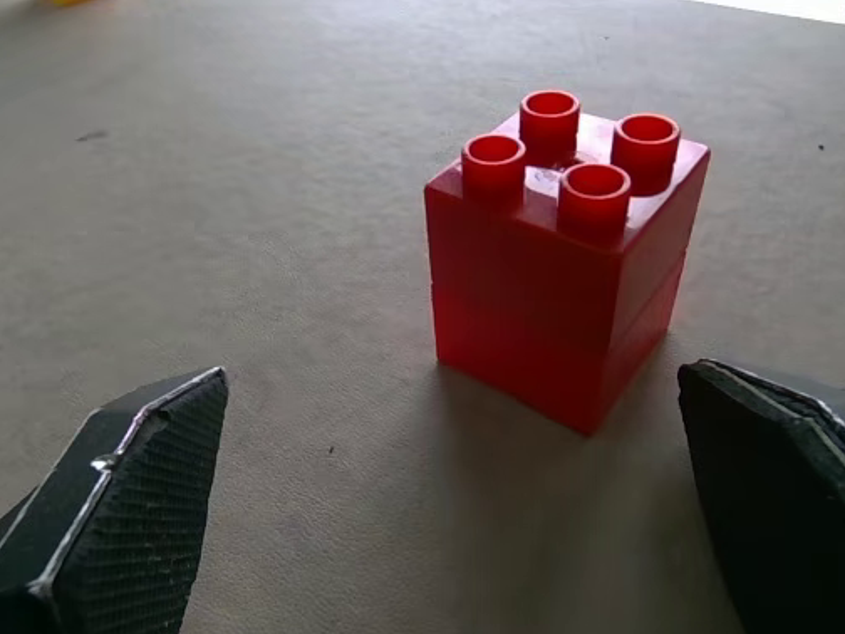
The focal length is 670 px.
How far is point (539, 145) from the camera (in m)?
0.096
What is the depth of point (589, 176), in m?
0.087
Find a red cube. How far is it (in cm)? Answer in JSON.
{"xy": [569, 259], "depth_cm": 8.9}
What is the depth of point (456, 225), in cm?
9.9
